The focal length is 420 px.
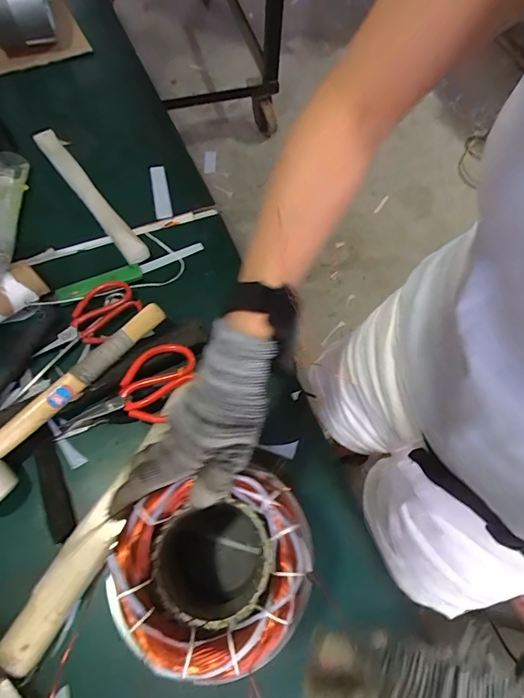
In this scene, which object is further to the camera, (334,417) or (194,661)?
(334,417)

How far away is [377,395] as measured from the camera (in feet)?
1.559

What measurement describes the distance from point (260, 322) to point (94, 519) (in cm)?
30.5

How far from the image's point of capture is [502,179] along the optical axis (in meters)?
0.218

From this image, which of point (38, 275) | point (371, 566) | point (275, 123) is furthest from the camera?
point (275, 123)

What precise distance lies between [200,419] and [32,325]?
36.6 centimetres

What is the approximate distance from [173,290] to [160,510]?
347 mm

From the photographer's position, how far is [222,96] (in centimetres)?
153.9

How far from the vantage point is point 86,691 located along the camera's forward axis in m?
0.406

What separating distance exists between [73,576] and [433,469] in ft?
1.206

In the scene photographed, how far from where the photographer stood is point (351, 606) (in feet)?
1.484

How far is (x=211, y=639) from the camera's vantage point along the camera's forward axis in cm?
27.8

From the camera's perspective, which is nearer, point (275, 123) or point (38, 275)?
point (38, 275)

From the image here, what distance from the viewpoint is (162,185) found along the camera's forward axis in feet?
2.252

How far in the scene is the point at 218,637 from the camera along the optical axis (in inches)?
11.02

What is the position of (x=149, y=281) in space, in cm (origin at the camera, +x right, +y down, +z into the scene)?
(-15.8, -9.4, 58.1)

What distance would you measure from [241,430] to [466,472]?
18.6cm

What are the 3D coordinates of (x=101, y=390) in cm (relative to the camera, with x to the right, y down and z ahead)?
(-19.6, 5.1, 50.8)

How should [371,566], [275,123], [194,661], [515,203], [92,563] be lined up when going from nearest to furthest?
[515,203] → [194,661] → [92,563] → [371,566] → [275,123]

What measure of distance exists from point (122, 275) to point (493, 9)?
1.570 ft

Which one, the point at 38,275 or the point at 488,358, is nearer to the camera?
the point at 488,358

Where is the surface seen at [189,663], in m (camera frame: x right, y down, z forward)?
(-0.045, 0.197, 0.260)

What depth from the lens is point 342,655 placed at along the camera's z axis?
244mm
